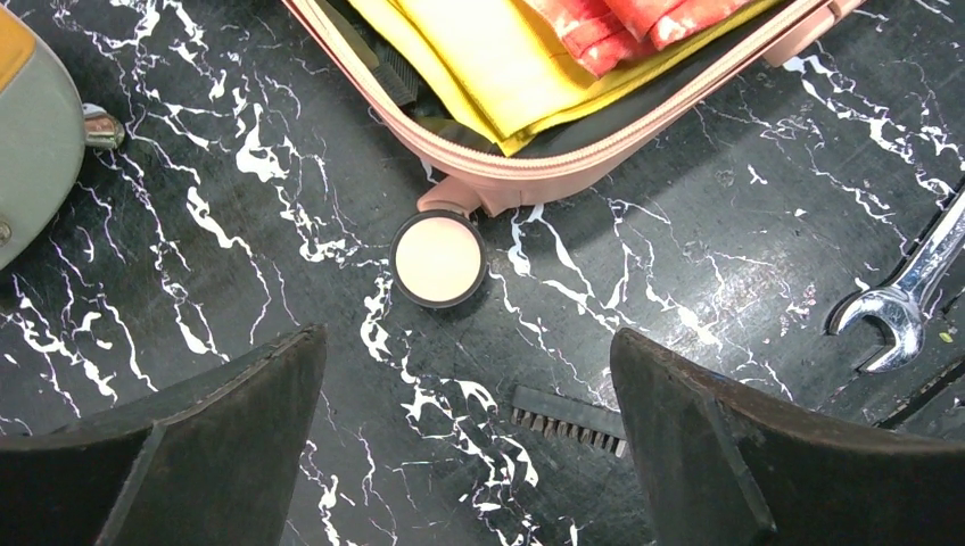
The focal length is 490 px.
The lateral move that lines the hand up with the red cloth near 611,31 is 0.075 meters to the right.
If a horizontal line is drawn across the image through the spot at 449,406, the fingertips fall above it.
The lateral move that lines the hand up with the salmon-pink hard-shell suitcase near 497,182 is 0.013 meters to the right.
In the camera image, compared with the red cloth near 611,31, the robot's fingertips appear lower.
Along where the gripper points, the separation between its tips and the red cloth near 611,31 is 0.183 meters.
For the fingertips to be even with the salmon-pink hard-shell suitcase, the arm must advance 0.089 meters.
